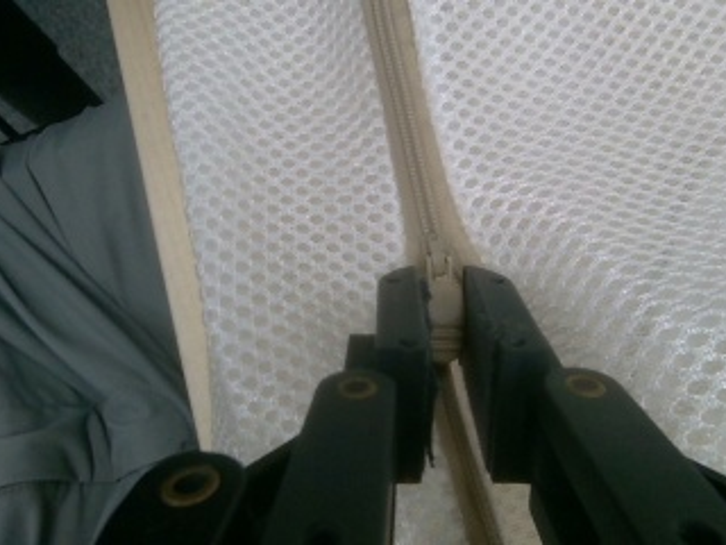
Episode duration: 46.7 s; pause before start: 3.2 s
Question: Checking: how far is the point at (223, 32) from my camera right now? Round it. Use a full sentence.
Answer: The point at (223, 32) sits 14cm from the camera.

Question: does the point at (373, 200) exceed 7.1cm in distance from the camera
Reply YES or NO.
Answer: YES.

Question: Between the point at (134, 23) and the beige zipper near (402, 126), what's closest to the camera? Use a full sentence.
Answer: Looking at the point at (134, 23) and the beige zipper near (402, 126), what sits nearer the lens is the beige zipper near (402, 126).

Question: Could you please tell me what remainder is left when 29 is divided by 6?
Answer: A remainder of 5

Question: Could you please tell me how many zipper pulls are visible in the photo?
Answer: There is one zipper pull visible.

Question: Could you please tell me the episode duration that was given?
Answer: The episode duration given was 46.7 s.

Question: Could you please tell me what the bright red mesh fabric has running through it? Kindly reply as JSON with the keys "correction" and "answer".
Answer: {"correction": "The mesh fabric is white, not bright red.", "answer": "A zipper runs through it."}

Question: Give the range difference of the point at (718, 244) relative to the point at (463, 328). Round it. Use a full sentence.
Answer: The range offset of the point at (718, 244) beyond the point at (463, 328) is 3cm.

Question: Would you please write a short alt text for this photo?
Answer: Robot gripper holding a zipper pull on mesh fabric

